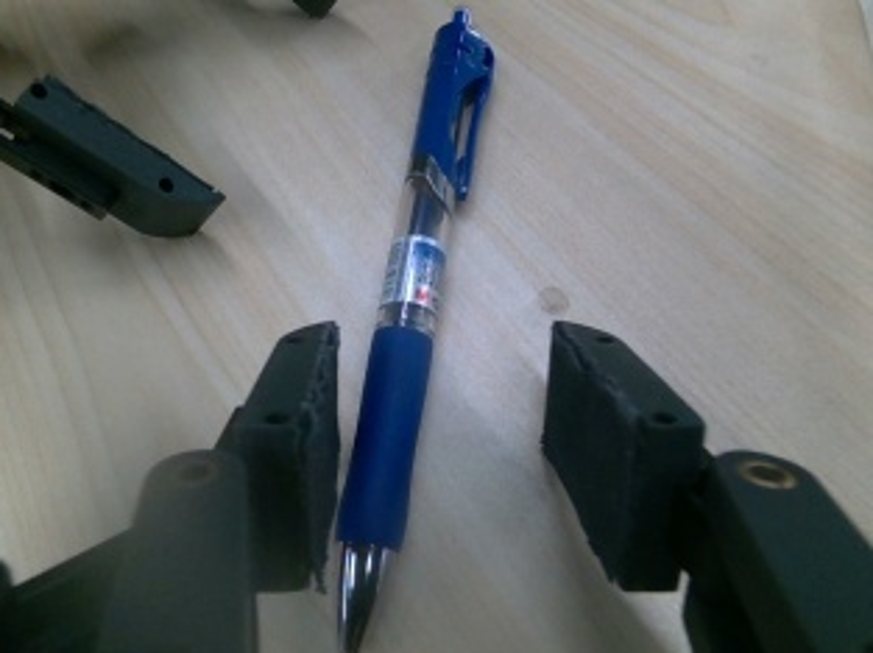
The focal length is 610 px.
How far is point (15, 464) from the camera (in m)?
0.12
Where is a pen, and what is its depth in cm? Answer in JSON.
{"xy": [375, 503], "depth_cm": 9.9}
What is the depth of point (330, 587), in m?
0.10
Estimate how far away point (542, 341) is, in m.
0.12
